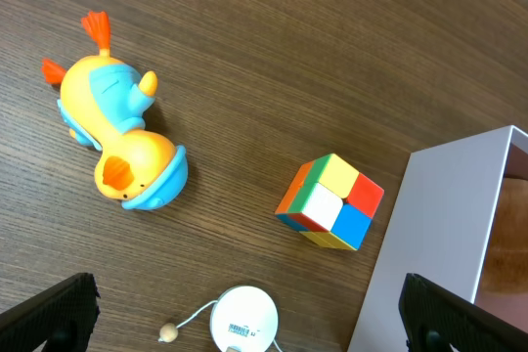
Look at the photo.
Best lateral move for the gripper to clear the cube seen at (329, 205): left.
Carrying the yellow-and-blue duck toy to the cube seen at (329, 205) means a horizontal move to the right in the frame.
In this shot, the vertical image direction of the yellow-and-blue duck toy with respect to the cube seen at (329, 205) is up.
